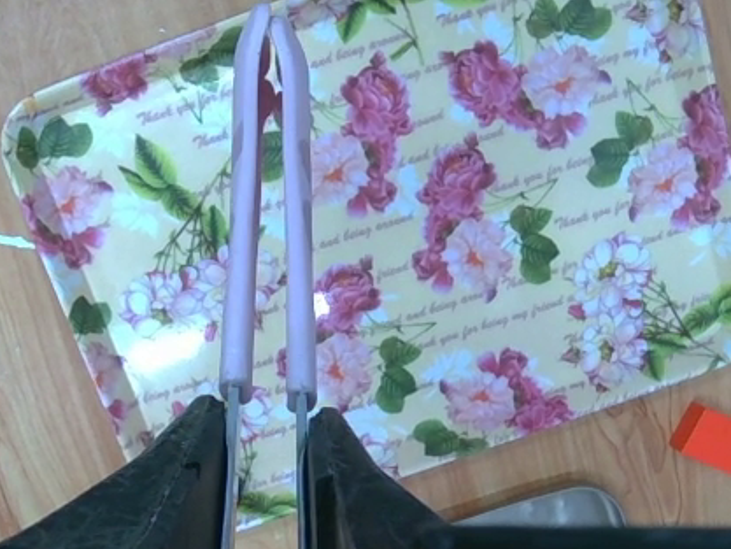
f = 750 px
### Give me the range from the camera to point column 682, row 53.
0.344 metres

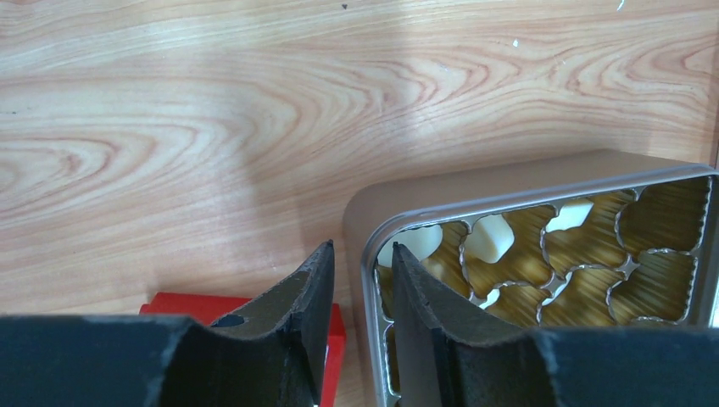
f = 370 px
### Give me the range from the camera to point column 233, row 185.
0.181 metres

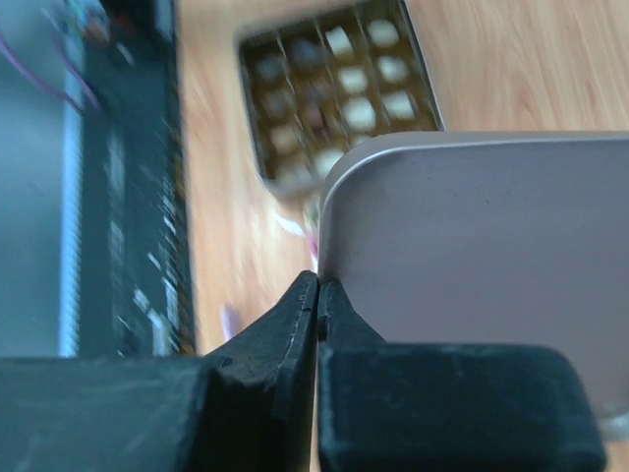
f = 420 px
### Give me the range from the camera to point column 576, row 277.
0.156 metres

